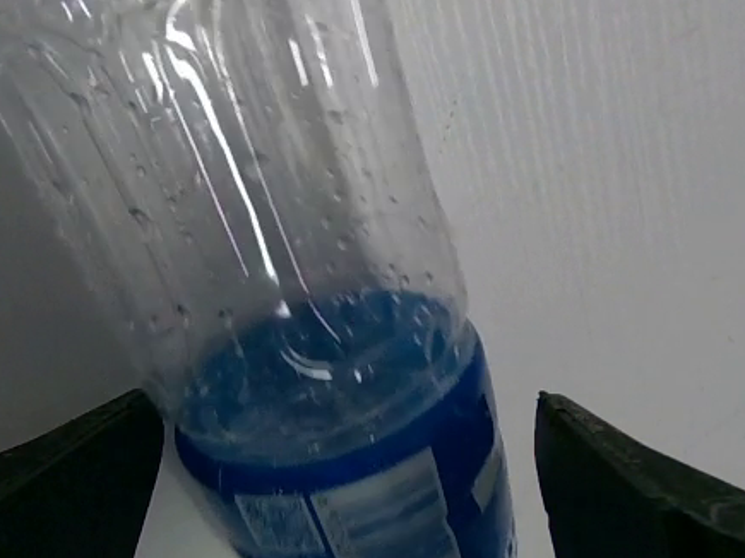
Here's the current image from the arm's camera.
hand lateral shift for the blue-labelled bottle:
Left by 0.031 m.
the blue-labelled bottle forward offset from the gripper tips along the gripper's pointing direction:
0.043 m.
